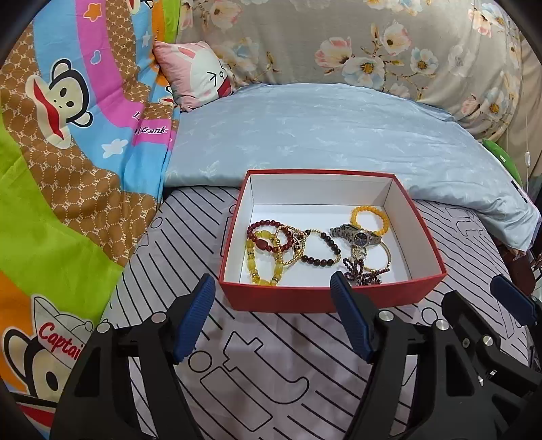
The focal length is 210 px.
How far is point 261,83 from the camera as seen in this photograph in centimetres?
89.7

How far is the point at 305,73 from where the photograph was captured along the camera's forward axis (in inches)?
32.80

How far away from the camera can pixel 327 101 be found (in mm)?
697

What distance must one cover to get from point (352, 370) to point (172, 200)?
0.381 metres

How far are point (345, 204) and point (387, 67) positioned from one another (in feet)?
3.052

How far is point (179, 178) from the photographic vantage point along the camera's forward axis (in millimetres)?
359

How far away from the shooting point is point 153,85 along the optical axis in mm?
517

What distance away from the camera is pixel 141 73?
1.517ft

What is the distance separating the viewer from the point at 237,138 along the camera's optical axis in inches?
17.45

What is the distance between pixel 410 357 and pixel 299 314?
141 millimetres

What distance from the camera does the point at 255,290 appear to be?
169 millimetres

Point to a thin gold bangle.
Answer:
(386, 261)

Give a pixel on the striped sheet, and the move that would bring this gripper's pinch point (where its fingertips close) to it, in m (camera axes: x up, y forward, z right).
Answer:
(271, 372), offset (-0.113, 0.032, 0.001)

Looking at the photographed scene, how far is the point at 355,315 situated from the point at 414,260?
20.9 cm

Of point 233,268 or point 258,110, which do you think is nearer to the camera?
point 233,268

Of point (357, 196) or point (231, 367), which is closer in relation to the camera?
point (231, 367)

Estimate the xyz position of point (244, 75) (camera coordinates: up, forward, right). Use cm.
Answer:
(73.1, 86.7, -13.5)

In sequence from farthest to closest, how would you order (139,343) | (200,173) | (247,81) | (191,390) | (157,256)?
(247,81), (200,173), (157,256), (191,390), (139,343)

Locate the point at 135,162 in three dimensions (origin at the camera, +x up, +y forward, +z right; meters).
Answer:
(0.121, 0.358, -0.285)
